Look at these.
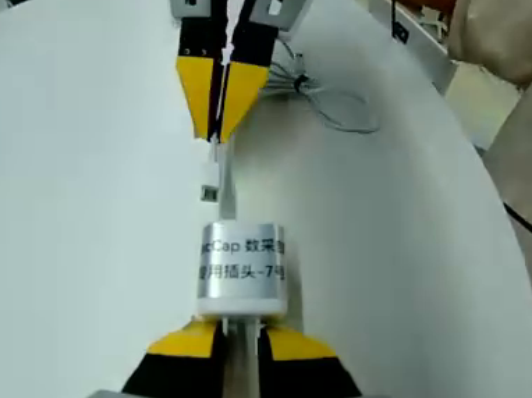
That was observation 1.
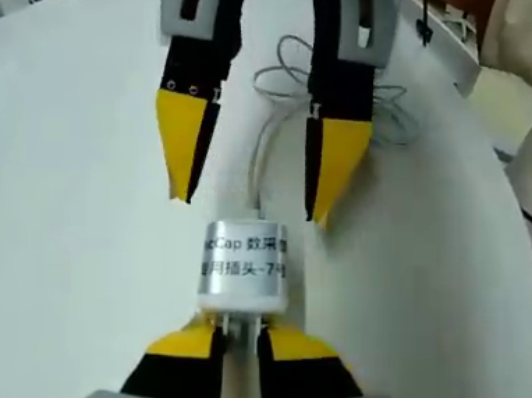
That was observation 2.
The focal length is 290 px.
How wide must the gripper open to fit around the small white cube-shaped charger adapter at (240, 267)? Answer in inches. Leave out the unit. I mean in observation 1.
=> 1.3
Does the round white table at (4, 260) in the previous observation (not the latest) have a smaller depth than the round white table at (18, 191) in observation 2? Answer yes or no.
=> Yes.
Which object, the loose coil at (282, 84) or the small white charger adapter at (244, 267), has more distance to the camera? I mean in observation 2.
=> loose coil
